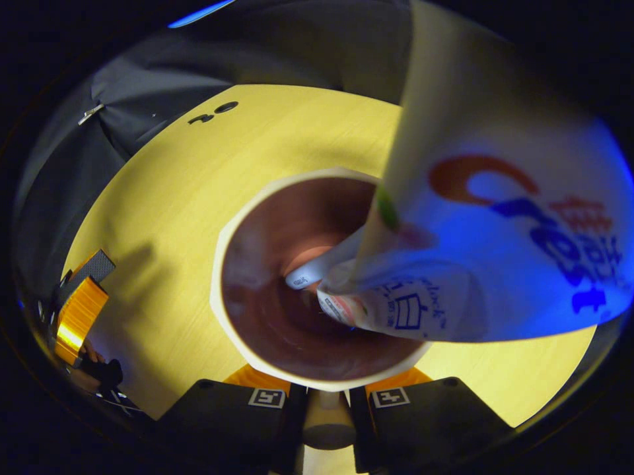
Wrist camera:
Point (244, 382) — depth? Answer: 2.5 in.
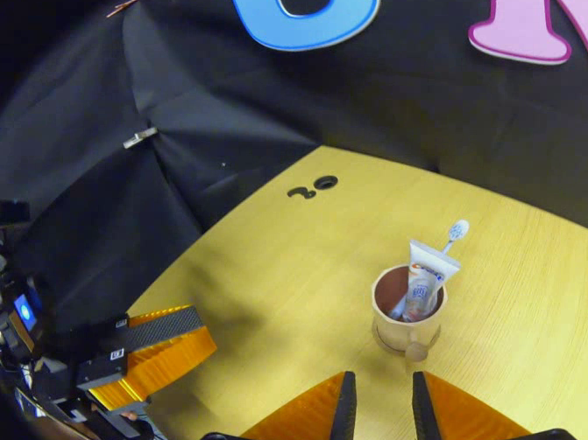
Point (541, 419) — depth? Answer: 5.8 in.
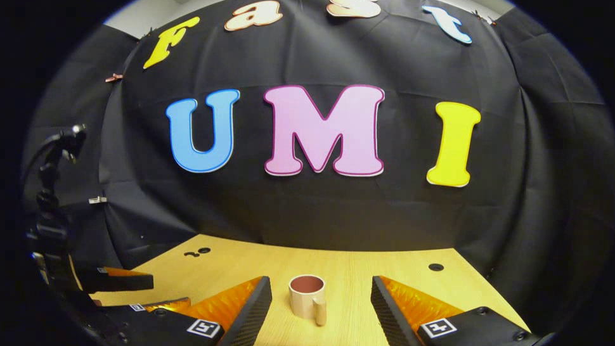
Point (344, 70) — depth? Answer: 21.5 in.
